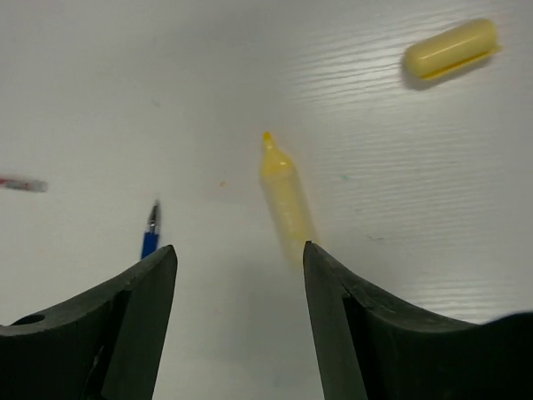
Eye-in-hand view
| distance from fingertips to the small rounded yellow eraser (centimetres) | 16 |
| L/R of the smooth pale yellow plastic marker at 281,185 w.r.t. gripper | right |
| the smooth pale yellow plastic marker at 281,185 approach depth from the jaw tips (centimetres) | 7 |
